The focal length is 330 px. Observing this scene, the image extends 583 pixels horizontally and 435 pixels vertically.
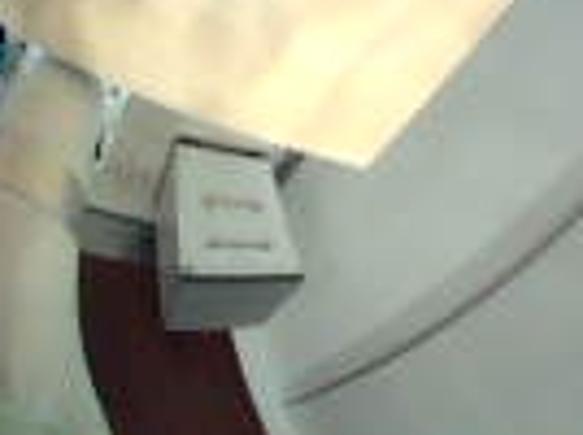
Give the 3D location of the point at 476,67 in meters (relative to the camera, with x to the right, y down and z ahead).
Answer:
(0.475, -0.360, 0.696)

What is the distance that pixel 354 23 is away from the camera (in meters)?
0.244

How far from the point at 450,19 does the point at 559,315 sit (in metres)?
0.661

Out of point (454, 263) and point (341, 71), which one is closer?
point (341, 71)

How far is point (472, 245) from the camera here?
2.462ft

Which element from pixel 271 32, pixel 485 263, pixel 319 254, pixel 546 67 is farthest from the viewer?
pixel 319 254

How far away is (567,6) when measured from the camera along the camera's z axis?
0.460m

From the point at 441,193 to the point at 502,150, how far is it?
201 mm

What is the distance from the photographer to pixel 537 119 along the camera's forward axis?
22.86 inches

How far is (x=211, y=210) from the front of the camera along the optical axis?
1.178m

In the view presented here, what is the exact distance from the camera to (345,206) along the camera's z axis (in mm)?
1119

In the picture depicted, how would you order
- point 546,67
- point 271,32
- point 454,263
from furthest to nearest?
point 454,263 → point 546,67 → point 271,32

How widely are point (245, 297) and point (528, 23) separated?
1193mm

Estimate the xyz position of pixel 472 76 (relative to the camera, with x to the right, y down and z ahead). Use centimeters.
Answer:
(46.5, -33.9, 71.0)

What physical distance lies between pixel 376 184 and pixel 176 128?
76.6 cm

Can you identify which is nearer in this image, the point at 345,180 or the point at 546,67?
the point at 546,67

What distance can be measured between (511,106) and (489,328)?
53.5 cm

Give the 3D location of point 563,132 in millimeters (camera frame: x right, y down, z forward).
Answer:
(569, -125, 535)

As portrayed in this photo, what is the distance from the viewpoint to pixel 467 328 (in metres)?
0.761

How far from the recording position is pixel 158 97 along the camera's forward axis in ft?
0.914

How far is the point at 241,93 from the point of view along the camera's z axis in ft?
0.946

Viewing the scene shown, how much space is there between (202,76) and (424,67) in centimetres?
22.4

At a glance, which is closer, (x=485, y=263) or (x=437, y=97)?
(x=485, y=263)
